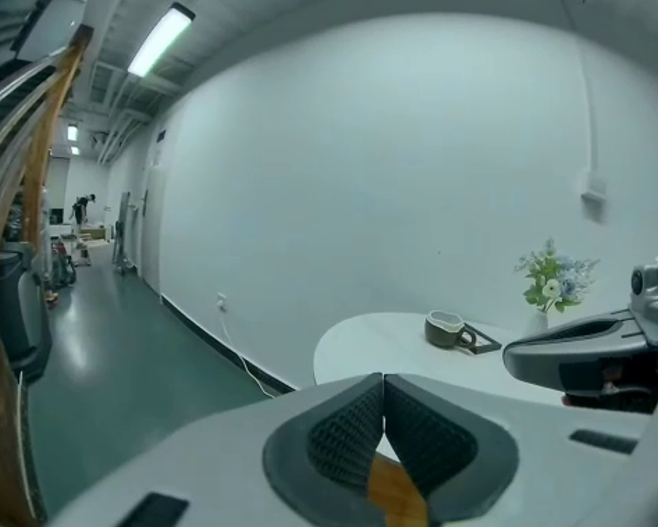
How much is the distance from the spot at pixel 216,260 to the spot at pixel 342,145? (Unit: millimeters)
1057

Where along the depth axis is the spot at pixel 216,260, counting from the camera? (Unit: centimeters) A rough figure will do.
136

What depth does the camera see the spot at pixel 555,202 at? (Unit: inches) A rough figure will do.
17

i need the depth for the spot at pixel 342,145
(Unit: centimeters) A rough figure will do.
85

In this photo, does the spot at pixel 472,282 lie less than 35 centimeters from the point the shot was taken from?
nope

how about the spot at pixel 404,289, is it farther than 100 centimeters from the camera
nope

